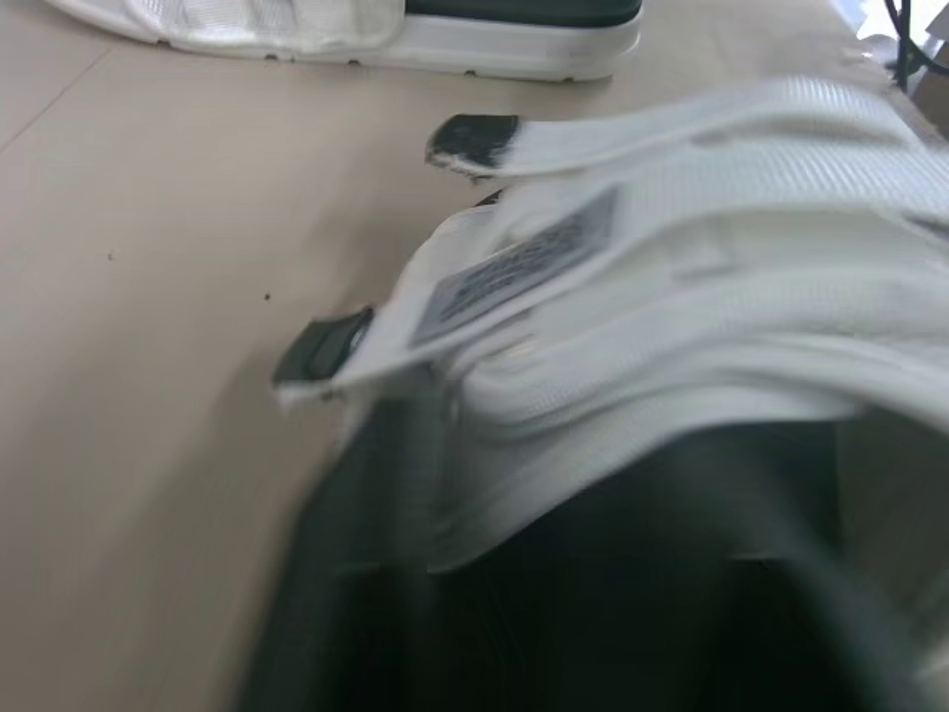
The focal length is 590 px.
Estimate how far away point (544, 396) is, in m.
0.072
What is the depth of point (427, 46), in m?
0.255
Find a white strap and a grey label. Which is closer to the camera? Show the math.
White strap: pixel (571, 141), depth ≈ 12.0 cm
Grey label: pixel (466, 295), depth ≈ 8.8 cm
Depths: 8.8 < 12.0
Answer: grey label
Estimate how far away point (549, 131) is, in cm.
12.7
